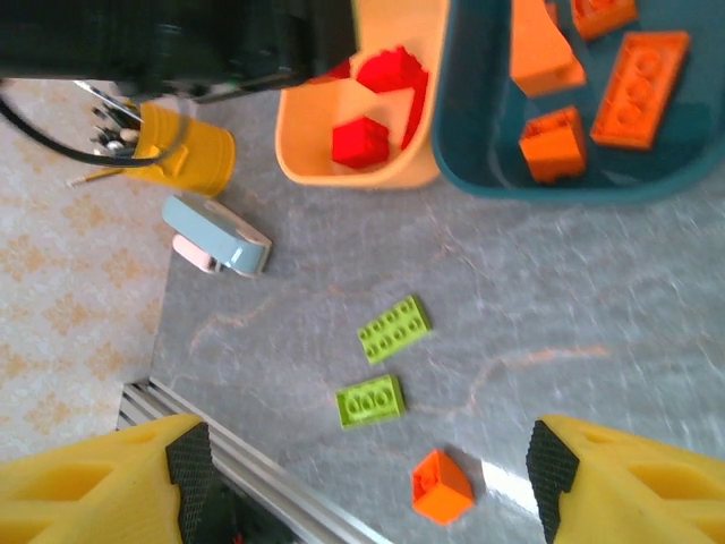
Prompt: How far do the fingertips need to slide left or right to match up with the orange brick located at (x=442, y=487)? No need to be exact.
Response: Right 50 mm

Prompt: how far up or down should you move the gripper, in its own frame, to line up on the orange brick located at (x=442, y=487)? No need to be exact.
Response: Down 191 mm

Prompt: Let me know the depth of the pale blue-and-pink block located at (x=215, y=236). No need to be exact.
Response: 466 mm

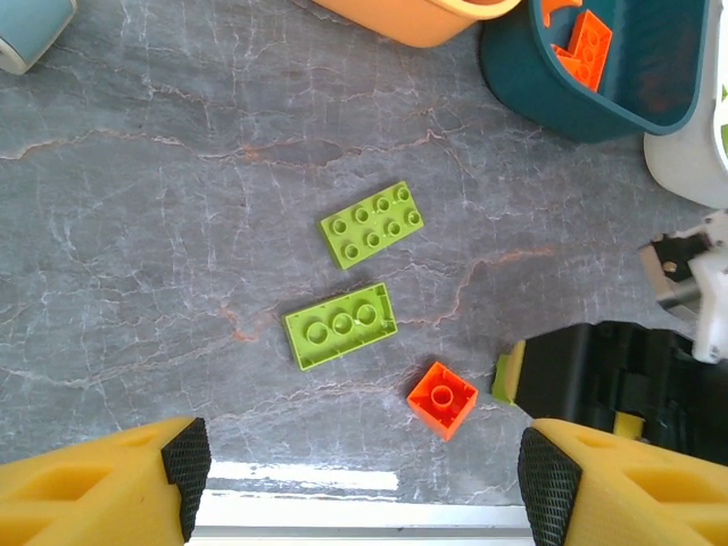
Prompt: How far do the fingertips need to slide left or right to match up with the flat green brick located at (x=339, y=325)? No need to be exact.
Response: Left 14 mm

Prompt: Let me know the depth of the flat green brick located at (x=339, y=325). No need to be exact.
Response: 259 mm

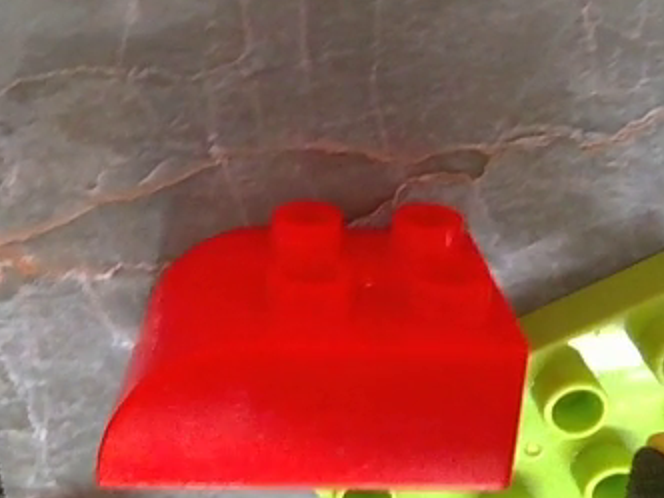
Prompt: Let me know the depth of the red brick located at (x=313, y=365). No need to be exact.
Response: 85 mm

